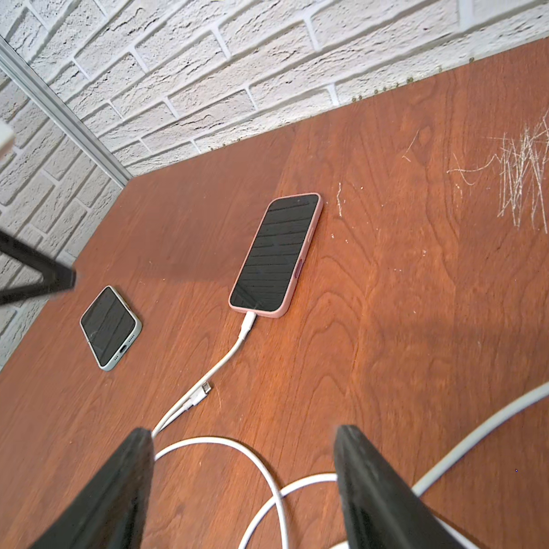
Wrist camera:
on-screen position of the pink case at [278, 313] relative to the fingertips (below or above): above
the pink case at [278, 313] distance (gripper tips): 8 inches
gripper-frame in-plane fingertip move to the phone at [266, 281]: right by 1 inch; down by 3 inches
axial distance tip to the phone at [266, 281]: 9 inches
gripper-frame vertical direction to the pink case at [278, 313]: down
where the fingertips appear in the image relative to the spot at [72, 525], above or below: above
